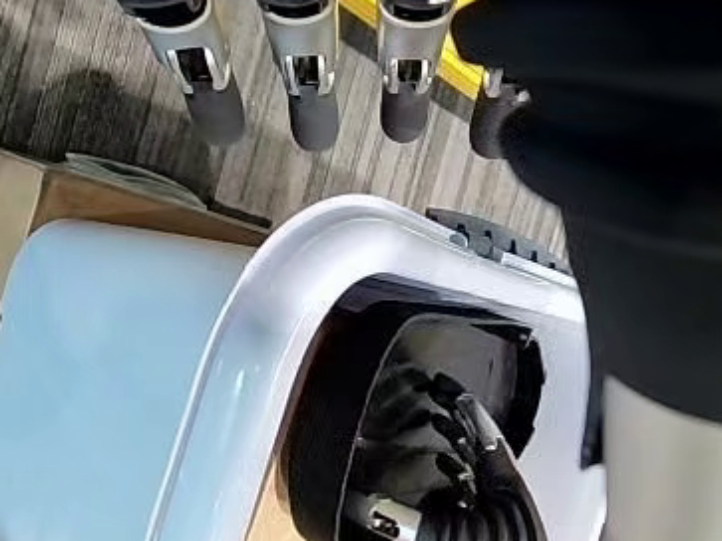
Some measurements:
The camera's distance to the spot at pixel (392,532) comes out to 0.30 meters.
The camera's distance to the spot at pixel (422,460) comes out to 0.35 meters.
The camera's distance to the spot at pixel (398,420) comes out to 0.35 meters.
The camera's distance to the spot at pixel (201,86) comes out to 0.15 meters.
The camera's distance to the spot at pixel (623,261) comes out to 0.06 meters.
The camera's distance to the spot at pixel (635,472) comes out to 0.08 meters.
